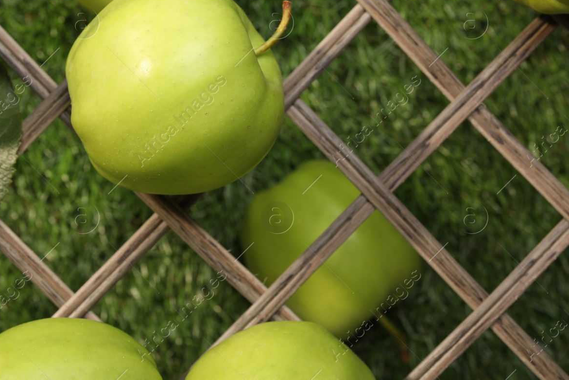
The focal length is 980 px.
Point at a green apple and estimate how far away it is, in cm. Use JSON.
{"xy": [174, 89], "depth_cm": 32.2}
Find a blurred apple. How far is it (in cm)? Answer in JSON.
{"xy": [347, 268], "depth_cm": 39.1}
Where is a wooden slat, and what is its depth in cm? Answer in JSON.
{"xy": [398, 177], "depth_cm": 36.0}
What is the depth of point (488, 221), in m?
0.45
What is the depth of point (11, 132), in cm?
36.0
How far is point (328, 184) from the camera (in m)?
0.40
